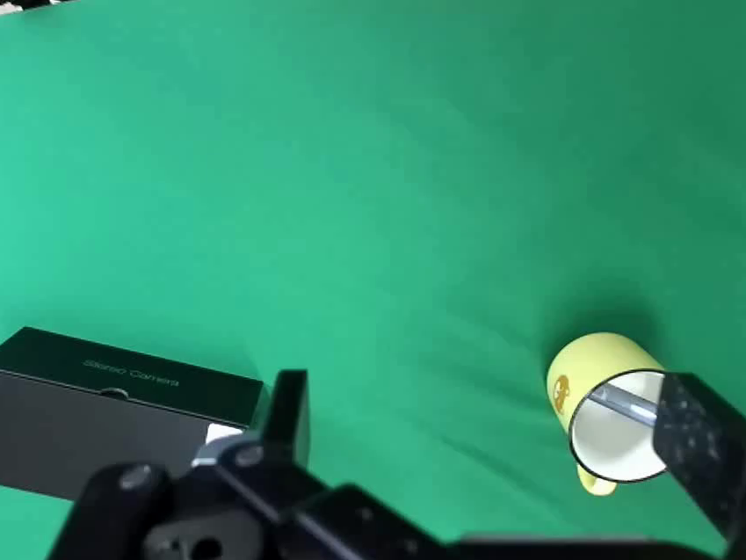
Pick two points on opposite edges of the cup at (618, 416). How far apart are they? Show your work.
Real size ≈ 11.6 cm
Edge pixels: (587, 334), (642, 479)
Apparent size = √((642 − 587)² + (479 − 334)²) = 155 px
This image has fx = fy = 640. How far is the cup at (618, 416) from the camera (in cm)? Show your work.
Distance from the camera = focal length × real size / apparent size = 640 × 11.6 / 155 = 47.9 cm
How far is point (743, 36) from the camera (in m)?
0.453
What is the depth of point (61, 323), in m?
0.529
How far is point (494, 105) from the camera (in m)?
0.466
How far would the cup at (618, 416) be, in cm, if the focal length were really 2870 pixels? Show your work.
Distance from the camera = focal length × real size / apparent size = 2870 × 11.6 / 155 = 214.8 cm
